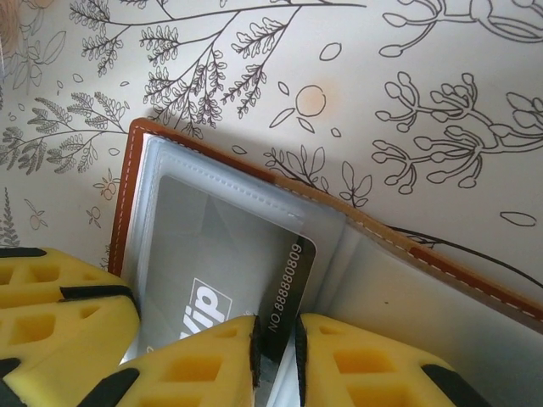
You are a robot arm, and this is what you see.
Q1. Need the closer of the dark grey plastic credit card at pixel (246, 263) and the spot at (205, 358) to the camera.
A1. The spot at (205, 358)

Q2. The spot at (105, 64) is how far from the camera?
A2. 13.1 centimeters

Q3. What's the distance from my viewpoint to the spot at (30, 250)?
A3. 12.3 centimeters

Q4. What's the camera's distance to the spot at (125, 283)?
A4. 12.1 centimeters

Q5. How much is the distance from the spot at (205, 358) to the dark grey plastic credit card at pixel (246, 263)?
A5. 3.0 centimeters

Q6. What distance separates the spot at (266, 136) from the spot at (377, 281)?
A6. 5.3 centimeters

